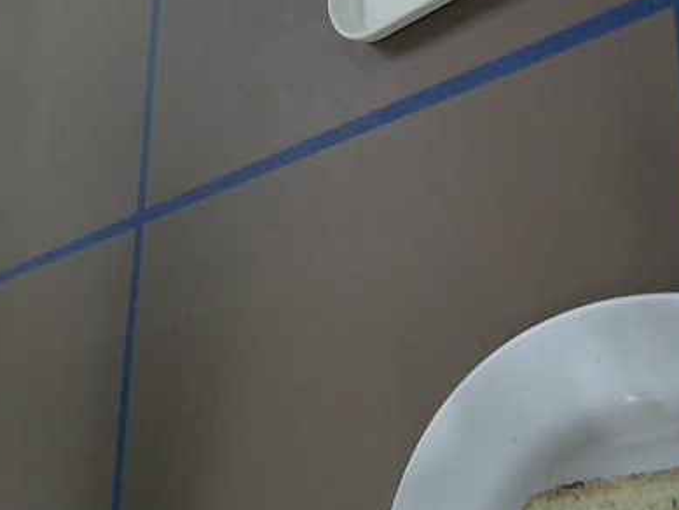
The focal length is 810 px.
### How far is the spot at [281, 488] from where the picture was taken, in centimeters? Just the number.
42.0

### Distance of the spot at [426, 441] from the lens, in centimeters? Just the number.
30.8

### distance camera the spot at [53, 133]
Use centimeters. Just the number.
73.6

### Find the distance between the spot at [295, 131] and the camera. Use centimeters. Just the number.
47.2

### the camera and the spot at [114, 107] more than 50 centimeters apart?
Yes

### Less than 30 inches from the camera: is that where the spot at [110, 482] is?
Yes

